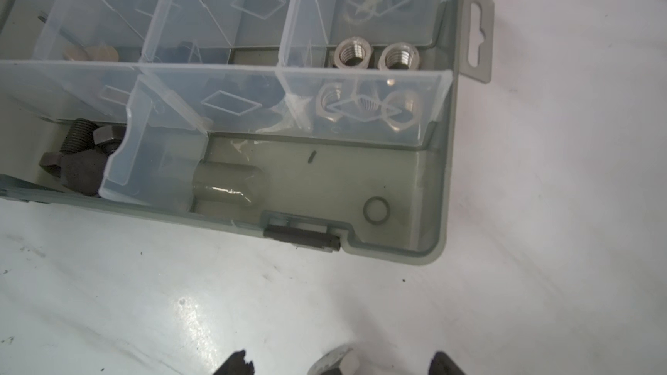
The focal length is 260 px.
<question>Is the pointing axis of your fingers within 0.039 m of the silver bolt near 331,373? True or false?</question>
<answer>True.</answer>
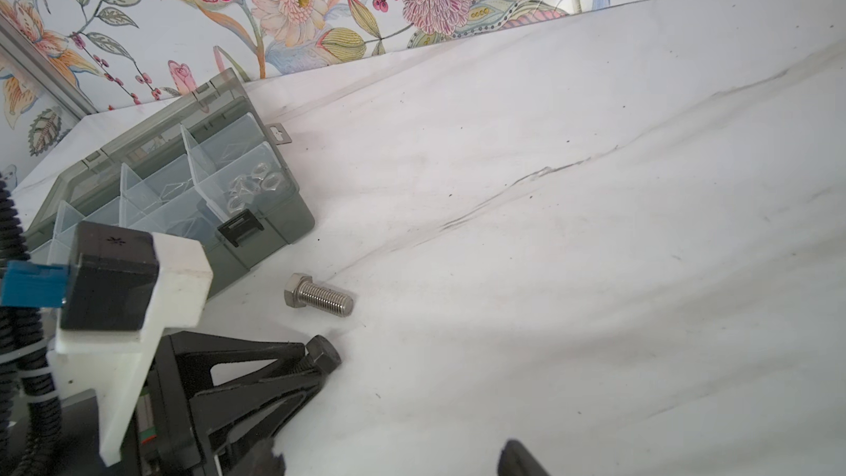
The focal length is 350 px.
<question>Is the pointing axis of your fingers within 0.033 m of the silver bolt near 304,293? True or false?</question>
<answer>False.</answer>
